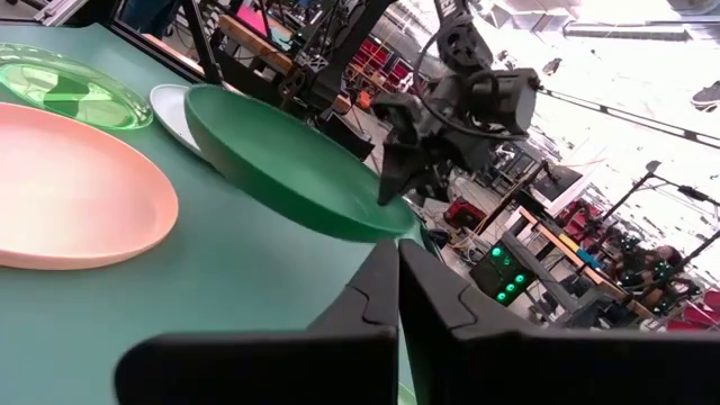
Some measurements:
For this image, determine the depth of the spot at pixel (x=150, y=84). 567 millimetres
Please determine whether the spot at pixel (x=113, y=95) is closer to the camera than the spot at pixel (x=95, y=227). no
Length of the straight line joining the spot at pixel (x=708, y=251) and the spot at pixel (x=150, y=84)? 4943 millimetres
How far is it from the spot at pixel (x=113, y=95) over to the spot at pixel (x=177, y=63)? 271 millimetres
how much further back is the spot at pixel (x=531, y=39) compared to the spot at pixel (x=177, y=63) 3993 millimetres
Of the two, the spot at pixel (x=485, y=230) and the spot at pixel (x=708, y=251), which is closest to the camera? the spot at pixel (x=708, y=251)
